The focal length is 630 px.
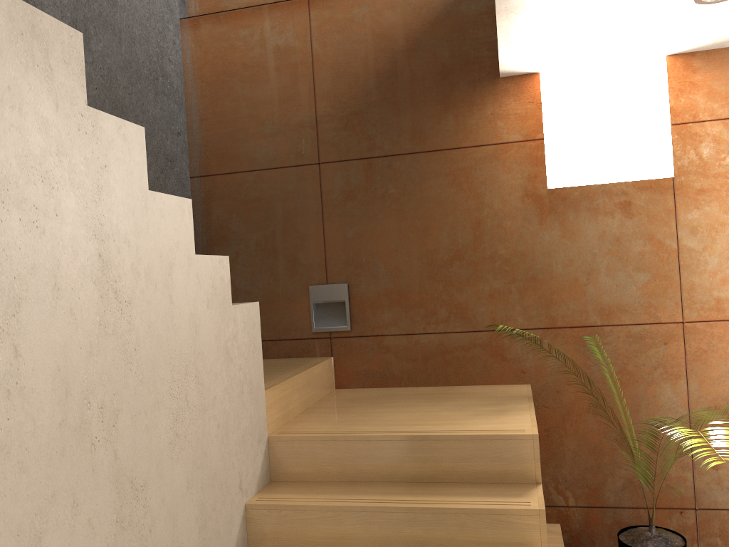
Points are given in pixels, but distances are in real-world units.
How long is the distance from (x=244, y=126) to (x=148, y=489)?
7.81ft

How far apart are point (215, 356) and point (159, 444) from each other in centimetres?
42

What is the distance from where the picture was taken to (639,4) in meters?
2.46

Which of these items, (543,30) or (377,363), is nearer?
(543,30)

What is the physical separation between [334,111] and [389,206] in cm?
62

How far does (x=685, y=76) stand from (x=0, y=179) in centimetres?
303

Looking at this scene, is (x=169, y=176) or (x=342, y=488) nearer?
(x=342, y=488)

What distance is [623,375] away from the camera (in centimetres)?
317

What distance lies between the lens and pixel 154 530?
5.66 ft

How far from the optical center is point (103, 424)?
154 centimetres

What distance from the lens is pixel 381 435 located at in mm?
2427

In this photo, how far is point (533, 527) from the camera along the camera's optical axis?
2058 mm

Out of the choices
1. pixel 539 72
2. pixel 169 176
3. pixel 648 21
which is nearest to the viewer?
pixel 648 21

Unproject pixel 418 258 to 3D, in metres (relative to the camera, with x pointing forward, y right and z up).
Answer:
(3.39, 0.29, 0.08)

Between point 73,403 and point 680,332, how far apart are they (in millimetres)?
2767

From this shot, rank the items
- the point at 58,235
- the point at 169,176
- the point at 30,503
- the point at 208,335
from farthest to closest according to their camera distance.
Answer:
the point at 169,176
the point at 208,335
the point at 58,235
the point at 30,503

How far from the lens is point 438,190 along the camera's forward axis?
133 inches

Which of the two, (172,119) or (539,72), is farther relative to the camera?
(172,119)

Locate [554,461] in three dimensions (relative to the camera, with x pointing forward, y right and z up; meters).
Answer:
(3.25, 0.98, -0.96)

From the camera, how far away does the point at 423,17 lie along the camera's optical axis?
3374 millimetres

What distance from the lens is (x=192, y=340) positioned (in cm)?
199

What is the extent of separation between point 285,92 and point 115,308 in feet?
7.33

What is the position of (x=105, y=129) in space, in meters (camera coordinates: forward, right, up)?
(1.63, -0.67, 0.37)
